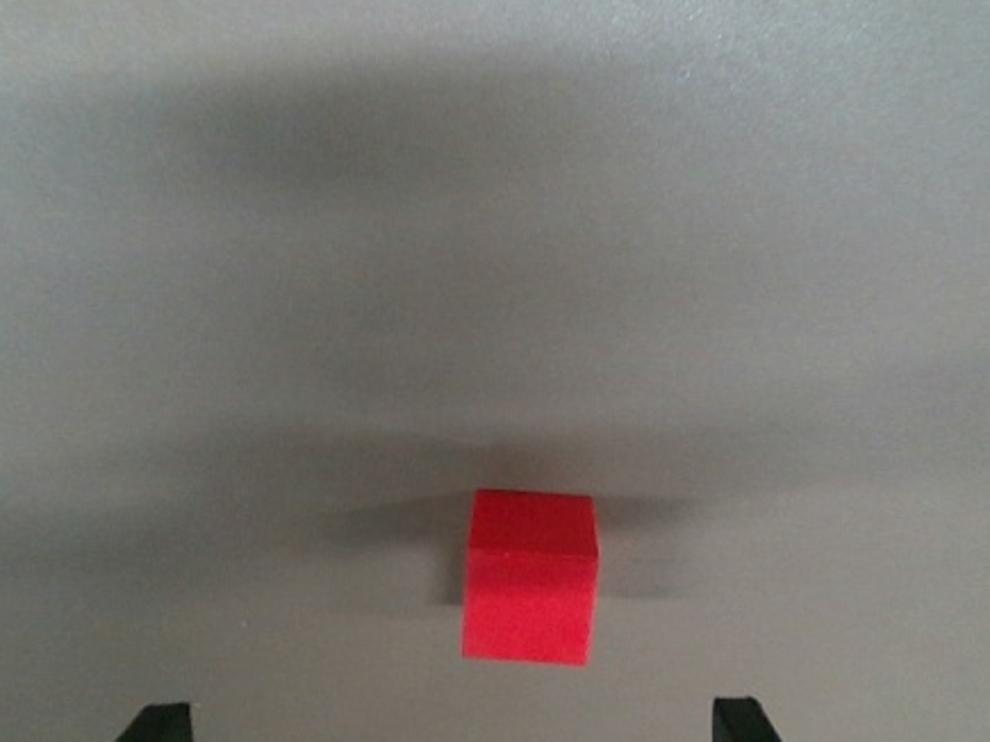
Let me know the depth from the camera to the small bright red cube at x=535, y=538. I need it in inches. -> 9.4 inches, roughly.
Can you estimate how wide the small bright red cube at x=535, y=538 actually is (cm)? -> I'd estimate 3.4 centimeters.
